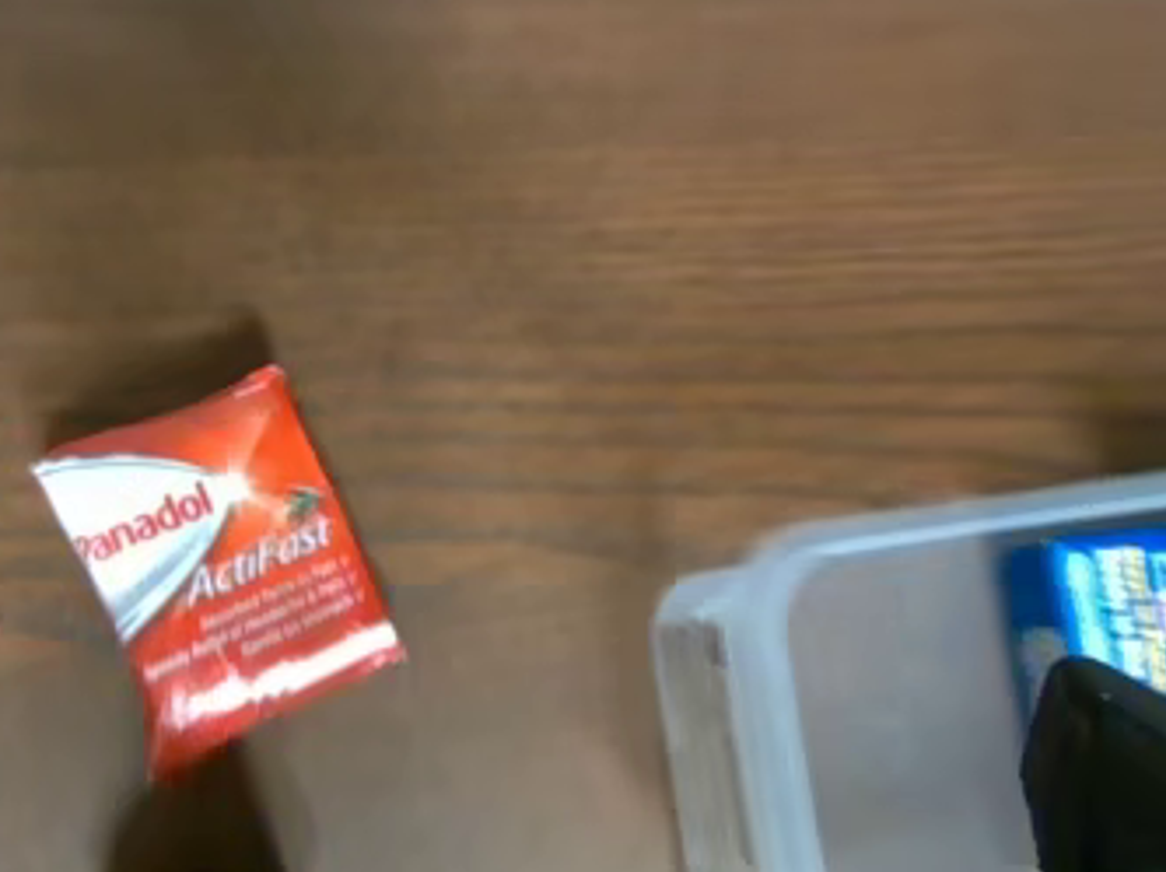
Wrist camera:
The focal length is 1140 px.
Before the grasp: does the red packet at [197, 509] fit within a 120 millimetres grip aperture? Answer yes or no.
Yes.

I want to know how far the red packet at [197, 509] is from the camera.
It's 29.0 centimetres away.

